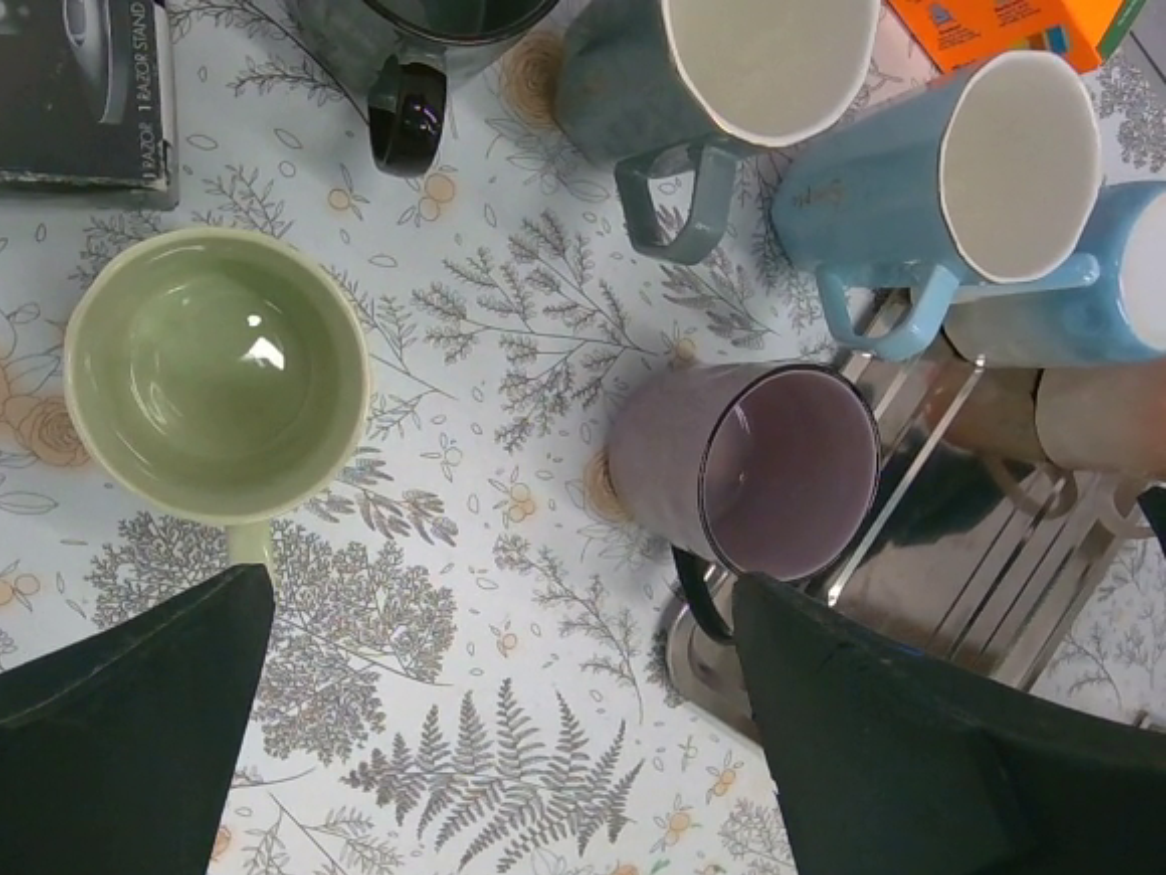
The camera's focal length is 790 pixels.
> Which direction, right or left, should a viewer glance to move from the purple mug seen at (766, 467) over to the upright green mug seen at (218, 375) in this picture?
Left.
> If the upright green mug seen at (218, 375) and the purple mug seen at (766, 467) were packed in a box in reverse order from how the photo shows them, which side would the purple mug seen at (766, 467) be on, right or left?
Left.
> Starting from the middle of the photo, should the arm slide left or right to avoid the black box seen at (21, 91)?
Right.
